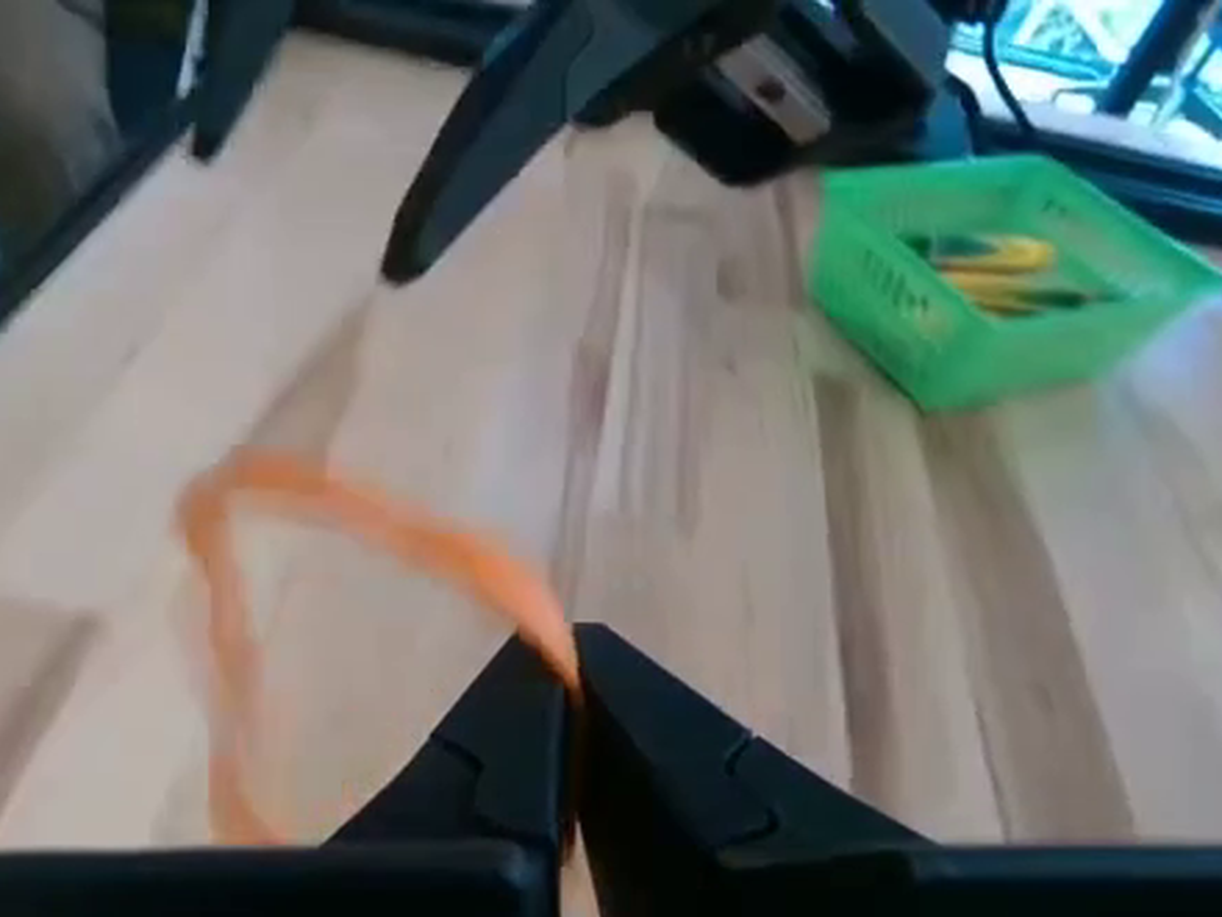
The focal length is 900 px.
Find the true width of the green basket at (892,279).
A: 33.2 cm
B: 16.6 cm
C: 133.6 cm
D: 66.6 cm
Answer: B: 16.6 cm
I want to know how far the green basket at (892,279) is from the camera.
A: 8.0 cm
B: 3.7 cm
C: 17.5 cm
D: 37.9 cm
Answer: D: 37.9 cm
